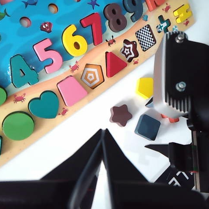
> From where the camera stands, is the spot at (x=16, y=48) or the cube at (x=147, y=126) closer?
It's the spot at (x=16, y=48).
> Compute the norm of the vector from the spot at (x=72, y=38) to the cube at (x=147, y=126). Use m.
approx 0.144 metres
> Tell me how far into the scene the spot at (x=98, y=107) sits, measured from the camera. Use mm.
Roughly 245 millimetres.
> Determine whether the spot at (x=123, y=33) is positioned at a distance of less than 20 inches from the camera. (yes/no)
Yes
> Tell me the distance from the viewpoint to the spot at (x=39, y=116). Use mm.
I'd estimate 210 millimetres.
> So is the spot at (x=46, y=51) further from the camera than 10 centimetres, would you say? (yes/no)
Yes
